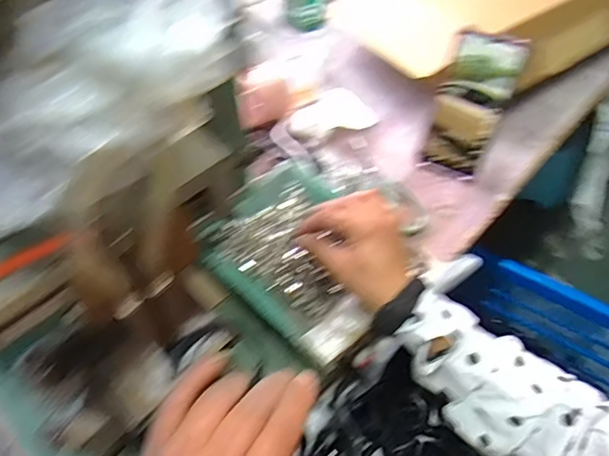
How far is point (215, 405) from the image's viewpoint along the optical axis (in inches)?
10.51

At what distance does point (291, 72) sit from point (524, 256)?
1125 mm

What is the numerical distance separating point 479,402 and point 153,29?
0.37 meters

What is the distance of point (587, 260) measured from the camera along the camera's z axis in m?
1.50

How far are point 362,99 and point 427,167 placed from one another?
0.531 feet

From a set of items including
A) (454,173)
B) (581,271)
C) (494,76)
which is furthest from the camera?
(581,271)

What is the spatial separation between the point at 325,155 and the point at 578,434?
380 millimetres

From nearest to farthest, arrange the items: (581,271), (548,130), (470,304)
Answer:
(548,130) < (470,304) < (581,271)

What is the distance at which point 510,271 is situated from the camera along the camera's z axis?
3.179 ft

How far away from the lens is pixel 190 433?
0.829ft

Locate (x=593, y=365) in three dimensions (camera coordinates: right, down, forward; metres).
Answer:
(0.596, 0.284, 1.037)

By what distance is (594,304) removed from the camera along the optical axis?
905 millimetres

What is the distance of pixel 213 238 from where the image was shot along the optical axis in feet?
1.61

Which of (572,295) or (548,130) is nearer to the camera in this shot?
(548,130)

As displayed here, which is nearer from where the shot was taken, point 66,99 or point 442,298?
point 66,99

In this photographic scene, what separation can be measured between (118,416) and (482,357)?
0.882 feet

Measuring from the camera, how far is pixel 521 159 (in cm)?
65.8

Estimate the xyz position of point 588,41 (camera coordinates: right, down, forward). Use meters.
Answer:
(0.412, -0.270, 0.731)

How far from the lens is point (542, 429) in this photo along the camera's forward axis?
368 mm

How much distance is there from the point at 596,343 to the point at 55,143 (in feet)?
3.61

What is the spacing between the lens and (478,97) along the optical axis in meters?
0.58

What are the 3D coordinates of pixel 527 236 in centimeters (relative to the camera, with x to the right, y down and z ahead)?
(67.8, 2.7, 153.3)

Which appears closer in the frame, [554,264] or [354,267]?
[354,267]
